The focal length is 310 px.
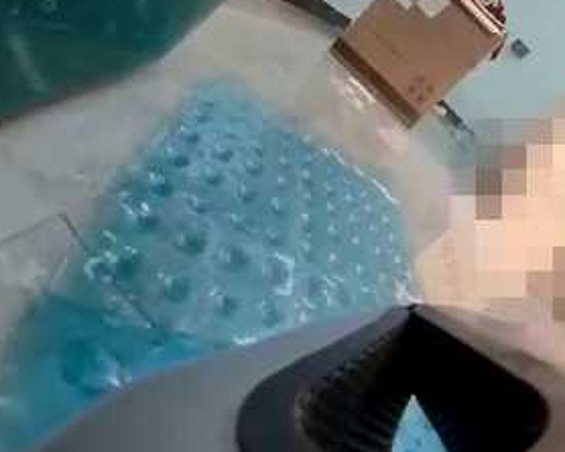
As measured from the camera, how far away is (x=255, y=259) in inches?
12.07

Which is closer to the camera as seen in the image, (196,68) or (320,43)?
(196,68)

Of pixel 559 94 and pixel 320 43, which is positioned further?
pixel 559 94

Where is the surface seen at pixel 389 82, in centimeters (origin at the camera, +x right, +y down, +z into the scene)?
(37.9, -54.4, 102.9)

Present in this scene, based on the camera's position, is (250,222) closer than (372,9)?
Yes

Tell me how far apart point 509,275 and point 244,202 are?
76.3 centimetres

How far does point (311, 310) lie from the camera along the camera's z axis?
0.305m

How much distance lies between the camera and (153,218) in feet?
0.891

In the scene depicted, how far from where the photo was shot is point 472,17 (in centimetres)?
75.8

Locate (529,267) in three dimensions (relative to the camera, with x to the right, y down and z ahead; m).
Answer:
(0.722, 0.164, 0.735)

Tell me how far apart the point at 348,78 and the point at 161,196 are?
0.900m

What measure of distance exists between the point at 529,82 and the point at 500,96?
0.332 metres

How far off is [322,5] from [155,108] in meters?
1.431

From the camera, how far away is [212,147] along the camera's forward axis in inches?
14.36

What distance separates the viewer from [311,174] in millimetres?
453

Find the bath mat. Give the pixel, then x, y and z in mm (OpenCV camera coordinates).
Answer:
[253,216], at (-31, -9, 337)

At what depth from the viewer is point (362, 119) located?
0.777 metres

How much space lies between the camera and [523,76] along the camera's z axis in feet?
6.705
